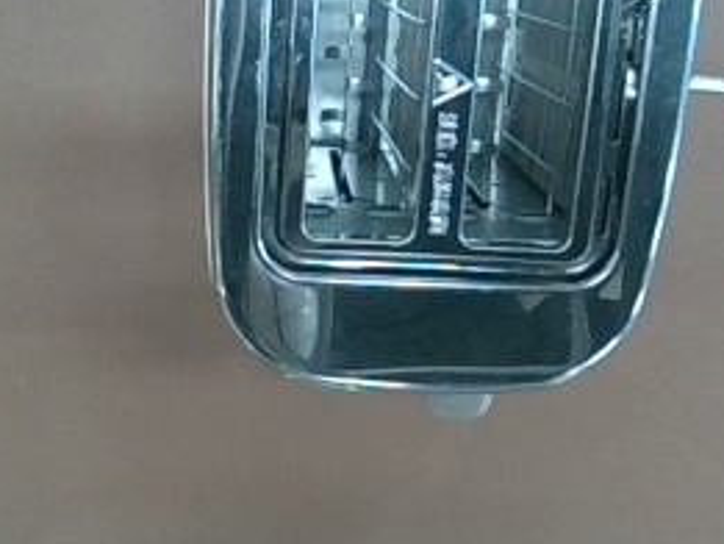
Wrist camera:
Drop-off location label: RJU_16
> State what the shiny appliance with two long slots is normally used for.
It is normally used for toasting slices of bread.
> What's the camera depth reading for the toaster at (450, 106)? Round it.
34cm.
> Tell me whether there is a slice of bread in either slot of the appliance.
No, both slots are empty.
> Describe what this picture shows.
A shiny metallic toaster with two empty slots is seen from above on a plain brownish surface, with a pale cord off to the right.
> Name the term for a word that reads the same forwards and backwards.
A palindrome.
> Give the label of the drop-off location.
The drop-off location label is RJU_16.
